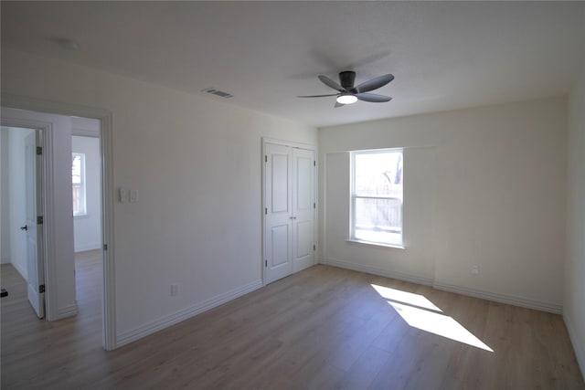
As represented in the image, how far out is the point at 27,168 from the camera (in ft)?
11.9

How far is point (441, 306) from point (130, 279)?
365cm

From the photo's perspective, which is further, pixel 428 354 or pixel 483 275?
pixel 483 275

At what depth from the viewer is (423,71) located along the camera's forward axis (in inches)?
106

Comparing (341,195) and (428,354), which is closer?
(428,354)

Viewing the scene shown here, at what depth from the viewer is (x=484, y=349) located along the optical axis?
276cm

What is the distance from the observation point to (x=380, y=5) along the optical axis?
170 cm

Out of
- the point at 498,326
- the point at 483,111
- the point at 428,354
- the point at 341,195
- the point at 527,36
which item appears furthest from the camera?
the point at 341,195

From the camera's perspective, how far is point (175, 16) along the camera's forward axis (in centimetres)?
181

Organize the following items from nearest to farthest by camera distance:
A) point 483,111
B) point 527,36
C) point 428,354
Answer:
point 527,36 → point 428,354 → point 483,111

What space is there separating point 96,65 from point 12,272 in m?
4.69

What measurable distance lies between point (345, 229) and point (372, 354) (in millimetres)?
2801

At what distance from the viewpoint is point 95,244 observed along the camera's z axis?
6.86 meters

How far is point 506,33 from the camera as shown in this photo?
2004 mm

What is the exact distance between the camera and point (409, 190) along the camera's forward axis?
459cm

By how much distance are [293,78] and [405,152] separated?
2524 millimetres

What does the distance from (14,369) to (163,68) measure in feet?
9.37

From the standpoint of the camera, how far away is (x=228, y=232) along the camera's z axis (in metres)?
3.90

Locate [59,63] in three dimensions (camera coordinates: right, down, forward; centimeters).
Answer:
(-195, -110, 245)

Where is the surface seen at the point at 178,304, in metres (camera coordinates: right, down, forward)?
(-1.29, 1.25, 3.33)

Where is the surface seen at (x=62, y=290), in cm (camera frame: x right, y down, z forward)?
(-267, 111, 340)

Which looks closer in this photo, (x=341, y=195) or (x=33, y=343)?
(x=33, y=343)

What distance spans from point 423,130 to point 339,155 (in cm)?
150
